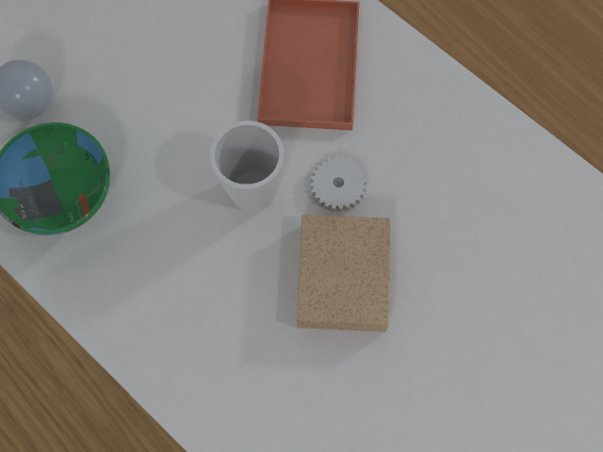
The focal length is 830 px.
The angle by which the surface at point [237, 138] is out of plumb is 6°.
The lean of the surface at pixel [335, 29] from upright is 90°.
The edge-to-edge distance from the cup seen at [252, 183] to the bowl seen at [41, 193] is 7 cm.
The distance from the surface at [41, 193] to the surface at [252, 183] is 15 cm.
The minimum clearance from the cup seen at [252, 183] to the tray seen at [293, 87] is 3 cm.
